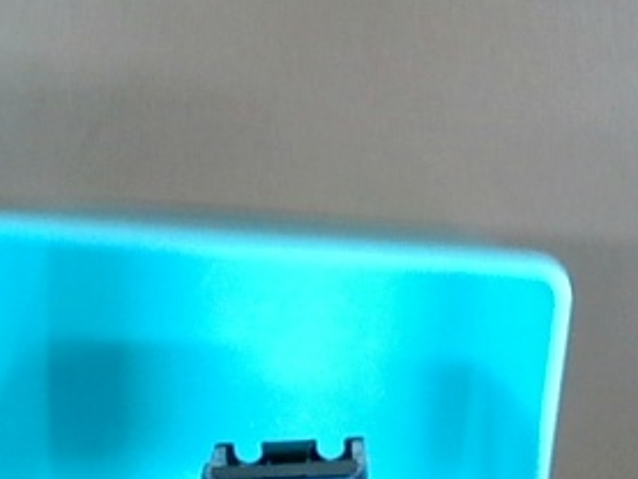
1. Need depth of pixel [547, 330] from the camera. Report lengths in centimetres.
18.8 centimetres
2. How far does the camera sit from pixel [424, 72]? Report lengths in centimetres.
24.4 centimetres
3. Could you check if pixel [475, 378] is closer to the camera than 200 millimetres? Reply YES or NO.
NO
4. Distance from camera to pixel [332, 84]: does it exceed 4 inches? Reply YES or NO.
YES
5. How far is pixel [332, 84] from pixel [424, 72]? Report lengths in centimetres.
2.5 centimetres
